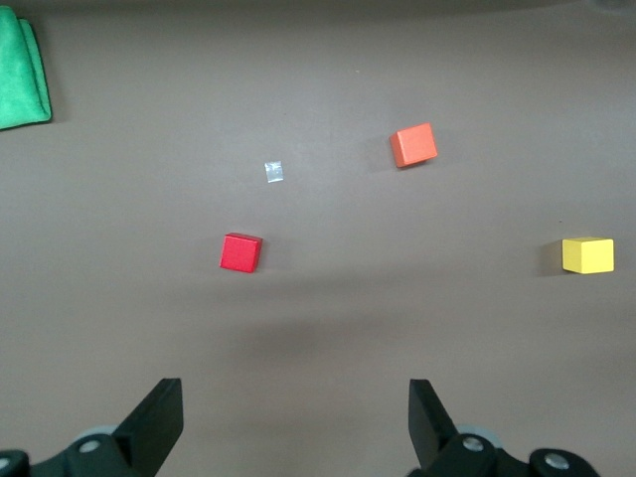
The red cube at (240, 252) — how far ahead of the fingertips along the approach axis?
Approx. 39.0 cm

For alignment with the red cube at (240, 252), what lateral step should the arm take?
Left: 10.5 cm

